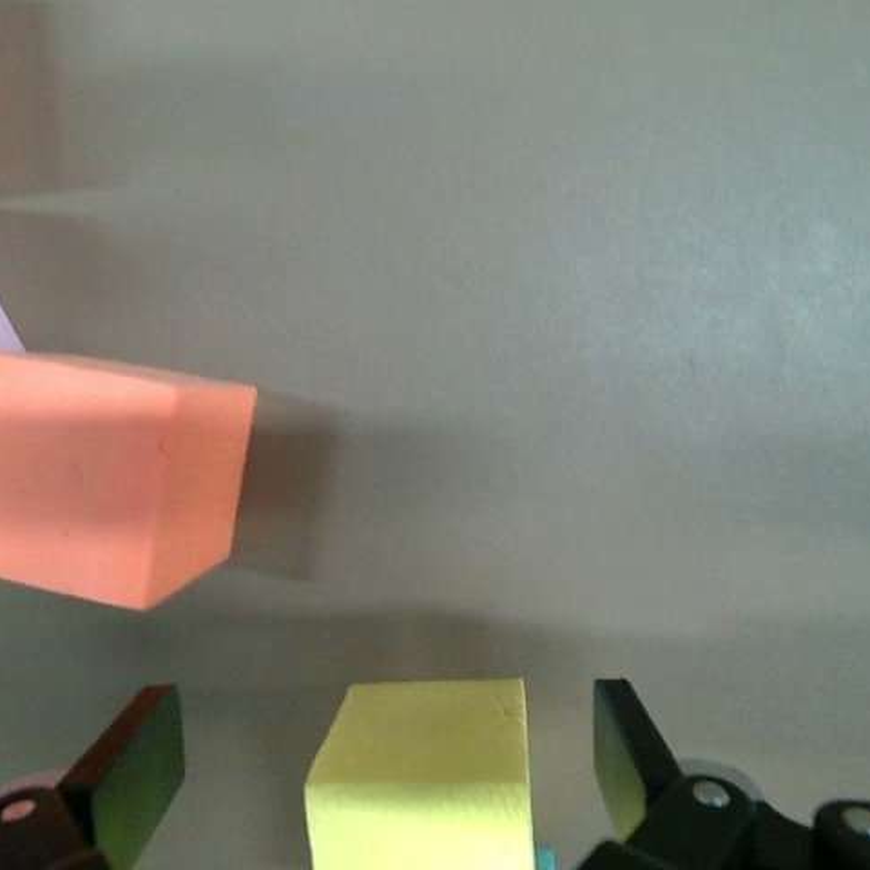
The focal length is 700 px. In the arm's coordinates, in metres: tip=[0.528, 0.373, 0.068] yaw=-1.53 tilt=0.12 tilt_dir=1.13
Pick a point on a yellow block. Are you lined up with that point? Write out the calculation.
Yellow block: pixel (423, 771)
Going straight down, the gripper lands at: (424, 601)
Gap right in the image ≈ 0.006 m
Gap up in the image ≈ -0.026 m
Image right, in the arm's axes = (cos(yaw), sin(yaw)) = (cos(-1.53), sin(-1.53)) = (0.041, -0.999)
Image up, in the arm's axes = (-sin(yaw), cos(yaw)) = (0.999, 0.041)
Move = gap right * image right + gap up * image up = 0.006 * (0.041, -0.999) + (-0.026) * (0.999, 0.041) = (-0.026, -0.007) m
Target = tip + move = (0.528, 0.373) + (-0.026, -0.007) = (0.502, 0.366) m
Distance to move = sqrt((-0.026)^2 + (-0.007)^2) = 0.027 m
Lined up (within 0.02 m)? 0.027 >= 0.02, so no
